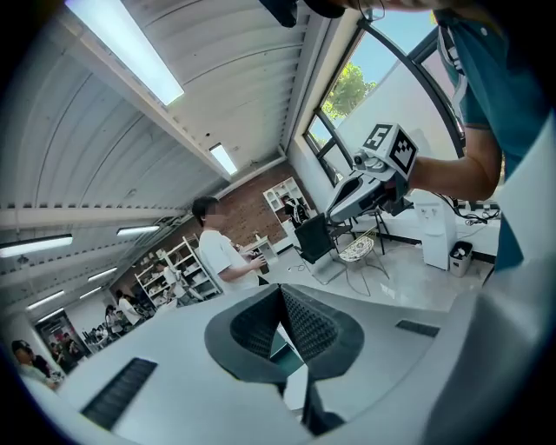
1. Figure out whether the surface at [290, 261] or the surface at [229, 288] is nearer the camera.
The surface at [229, 288]
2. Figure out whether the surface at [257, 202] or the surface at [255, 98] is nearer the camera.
The surface at [255, 98]
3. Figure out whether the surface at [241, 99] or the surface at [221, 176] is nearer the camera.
The surface at [241, 99]
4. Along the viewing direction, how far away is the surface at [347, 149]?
344 centimeters
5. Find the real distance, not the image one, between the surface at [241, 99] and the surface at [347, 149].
319 centimeters
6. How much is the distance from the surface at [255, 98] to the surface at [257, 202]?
470 centimeters
